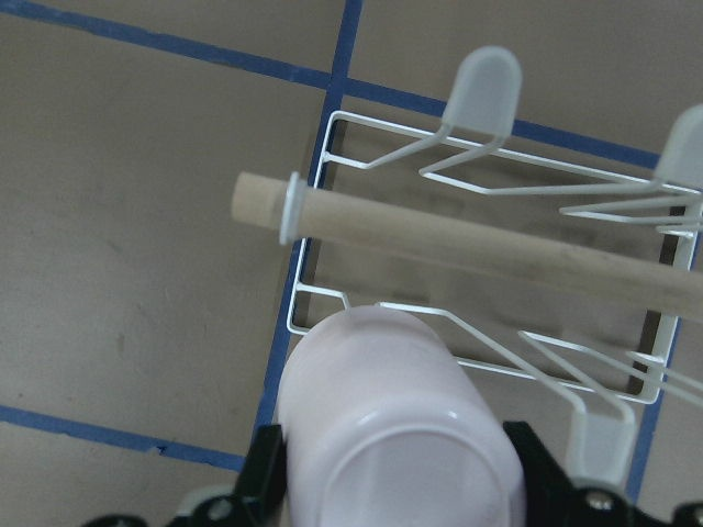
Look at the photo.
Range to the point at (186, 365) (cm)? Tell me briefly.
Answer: Roughly 30.9 centimetres.
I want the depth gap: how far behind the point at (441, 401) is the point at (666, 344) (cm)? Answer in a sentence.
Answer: The gap is 19.6 centimetres.
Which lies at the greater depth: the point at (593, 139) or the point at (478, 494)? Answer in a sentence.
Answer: That would be the point at (593, 139).
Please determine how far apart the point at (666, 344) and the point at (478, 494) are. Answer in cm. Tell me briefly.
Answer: Best guess: 25.7 centimetres.
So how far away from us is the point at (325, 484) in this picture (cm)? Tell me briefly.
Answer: Roughly 11.7 centimetres.
